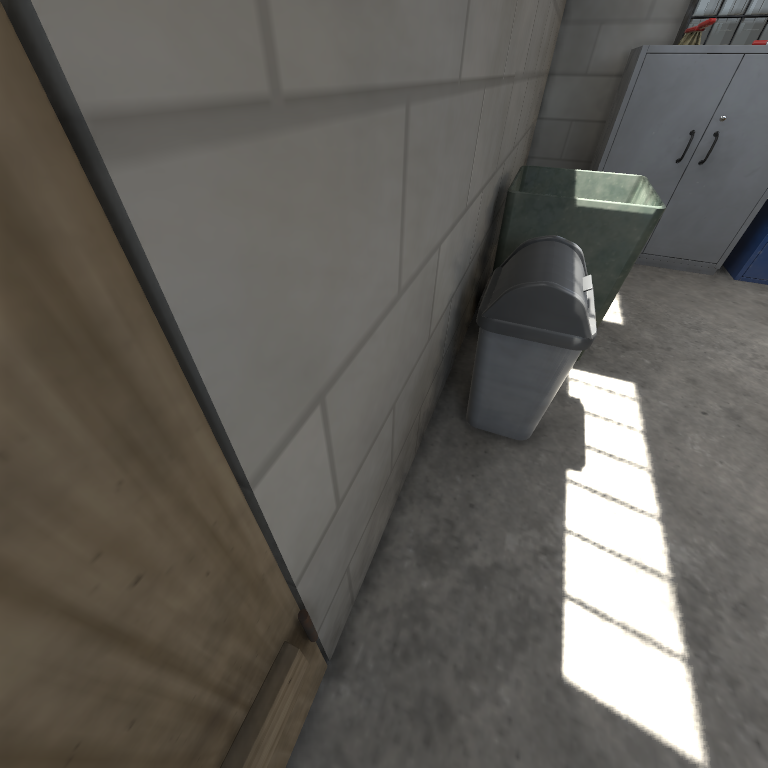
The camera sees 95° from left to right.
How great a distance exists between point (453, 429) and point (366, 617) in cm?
55.2

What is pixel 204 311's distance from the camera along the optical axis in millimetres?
167

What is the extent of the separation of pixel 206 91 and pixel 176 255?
2.58 inches

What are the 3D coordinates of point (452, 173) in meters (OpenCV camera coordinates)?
(0.106, -0.327, 0.542)

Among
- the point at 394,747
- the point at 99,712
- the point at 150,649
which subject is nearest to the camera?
the point at 99,712

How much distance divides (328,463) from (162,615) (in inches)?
7.72

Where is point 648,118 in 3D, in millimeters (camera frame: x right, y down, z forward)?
(1225, -1230, 1617)

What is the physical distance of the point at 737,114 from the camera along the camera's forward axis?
1.509m

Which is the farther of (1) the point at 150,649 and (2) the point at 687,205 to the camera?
(2) the point at 687,205

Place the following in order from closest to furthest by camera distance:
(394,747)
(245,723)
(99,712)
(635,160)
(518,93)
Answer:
(99,712)
(245,723)
(394,747)
(518,93)
(635,160)

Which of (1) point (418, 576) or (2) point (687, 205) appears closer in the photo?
(1) point (418, 576)

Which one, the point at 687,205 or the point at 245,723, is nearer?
the point at 245,723

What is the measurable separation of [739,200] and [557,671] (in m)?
2.226

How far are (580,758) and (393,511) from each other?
20.11 inches

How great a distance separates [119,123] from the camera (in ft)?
0.377

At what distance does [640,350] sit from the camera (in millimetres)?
1381

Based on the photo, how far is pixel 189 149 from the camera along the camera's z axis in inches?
5.49

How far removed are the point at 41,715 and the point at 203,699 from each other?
0.151 metres

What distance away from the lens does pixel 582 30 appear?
1822mm

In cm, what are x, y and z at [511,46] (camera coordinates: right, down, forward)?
(26.3, -69.6, 72.0)

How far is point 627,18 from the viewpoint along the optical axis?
5.717 ft

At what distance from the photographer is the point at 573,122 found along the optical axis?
80.89 inches

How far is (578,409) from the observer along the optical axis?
113.7cm
